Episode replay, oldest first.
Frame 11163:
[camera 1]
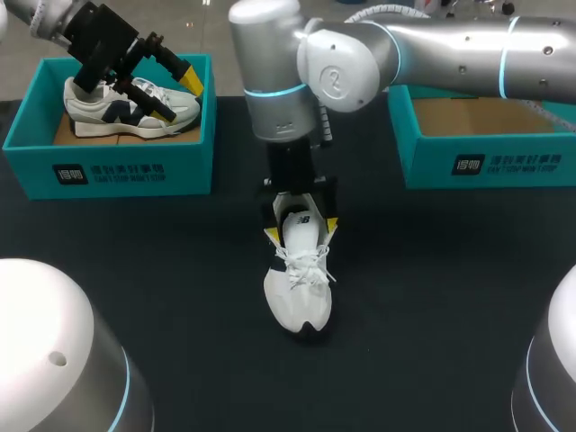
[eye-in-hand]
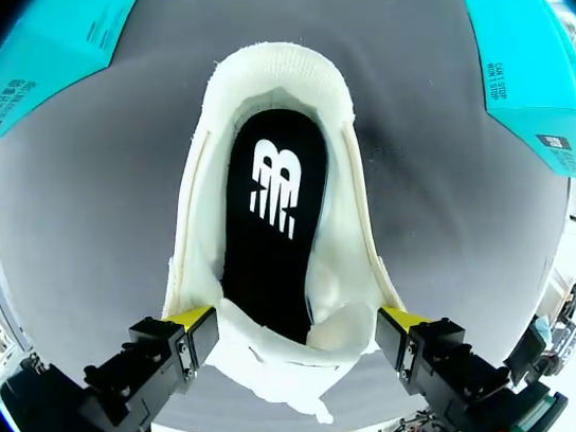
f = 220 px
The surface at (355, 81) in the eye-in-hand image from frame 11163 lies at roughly 6.1 inches from the camera.
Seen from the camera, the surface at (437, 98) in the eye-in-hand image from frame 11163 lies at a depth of 6.3 inches.
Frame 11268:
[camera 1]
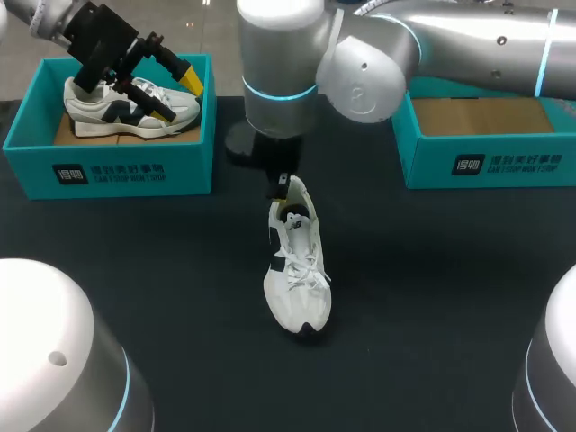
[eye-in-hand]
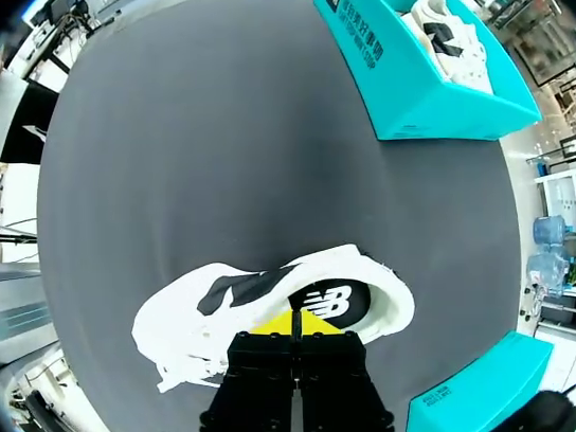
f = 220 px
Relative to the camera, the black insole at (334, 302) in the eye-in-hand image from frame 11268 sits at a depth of 7.9 inches.
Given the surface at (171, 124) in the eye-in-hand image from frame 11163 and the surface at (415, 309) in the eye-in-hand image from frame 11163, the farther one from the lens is the surface at (415, 309) in the eye-in-hand image from frame 11163.
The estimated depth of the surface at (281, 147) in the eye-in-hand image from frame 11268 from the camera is 10.2 inches.
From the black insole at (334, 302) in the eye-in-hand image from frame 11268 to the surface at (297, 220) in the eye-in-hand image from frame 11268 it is 3.9 inches.
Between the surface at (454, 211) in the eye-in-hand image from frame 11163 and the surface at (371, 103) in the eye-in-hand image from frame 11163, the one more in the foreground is the surface at (371, 103) in the eye-in-hand image from frame 11163.
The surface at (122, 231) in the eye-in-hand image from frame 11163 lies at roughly 6.6 inches from the camera.
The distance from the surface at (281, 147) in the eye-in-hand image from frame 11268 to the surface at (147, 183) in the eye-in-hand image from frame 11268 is 7.1 inches.
